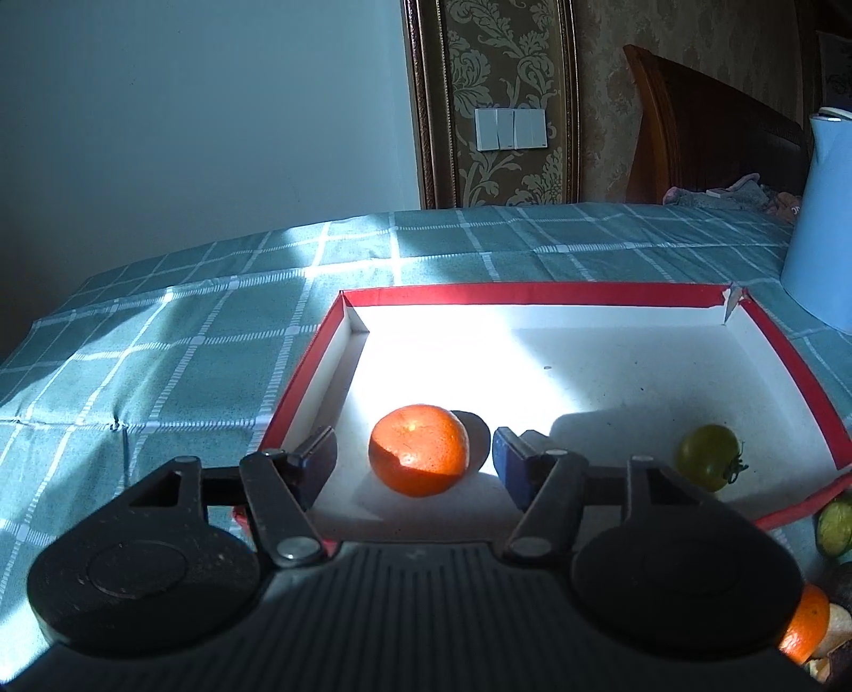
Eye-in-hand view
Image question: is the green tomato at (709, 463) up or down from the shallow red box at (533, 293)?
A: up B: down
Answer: B
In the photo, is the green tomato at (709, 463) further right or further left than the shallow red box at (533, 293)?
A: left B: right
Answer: B
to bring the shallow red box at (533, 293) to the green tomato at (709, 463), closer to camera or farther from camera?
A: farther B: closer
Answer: B
